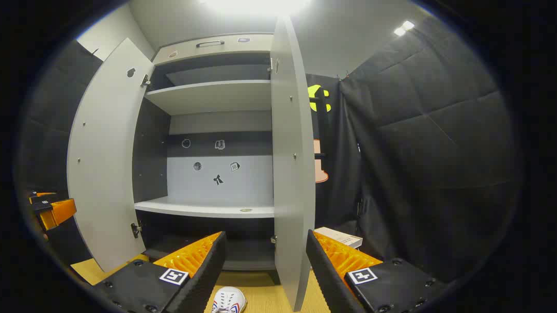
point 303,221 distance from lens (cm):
16.8
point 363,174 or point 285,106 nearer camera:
point 285,106
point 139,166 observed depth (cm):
41.9
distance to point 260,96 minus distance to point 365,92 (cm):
-35.5
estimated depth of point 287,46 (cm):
23.0
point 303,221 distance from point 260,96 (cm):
56.2
